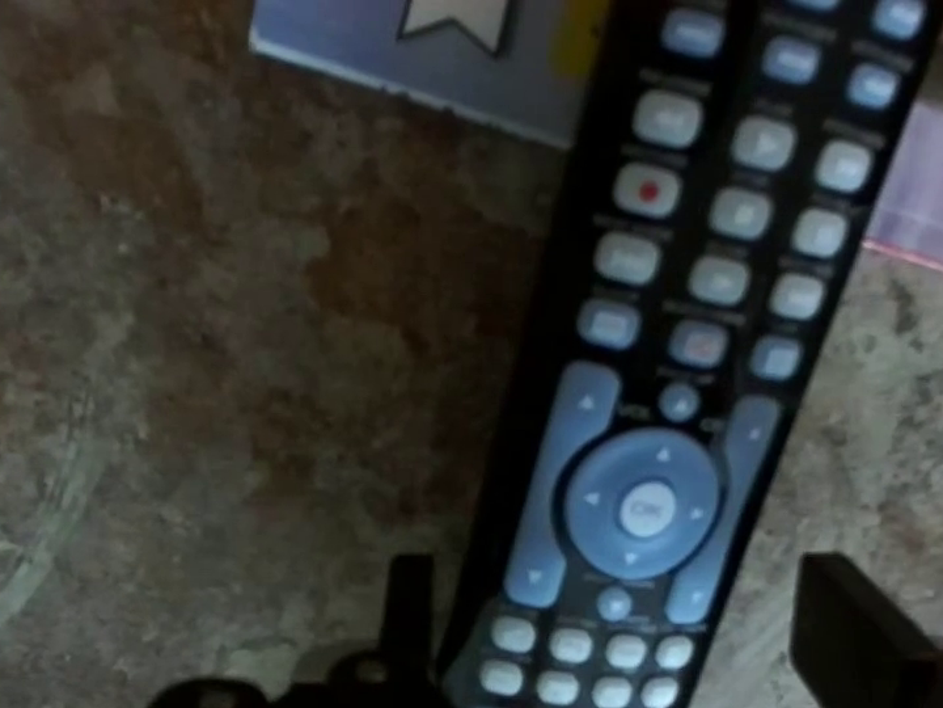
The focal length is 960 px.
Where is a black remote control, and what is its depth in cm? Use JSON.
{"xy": [752, 93], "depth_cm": 12.6}
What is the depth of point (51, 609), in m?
0.18
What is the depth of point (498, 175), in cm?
15.6
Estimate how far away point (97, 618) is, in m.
0.18
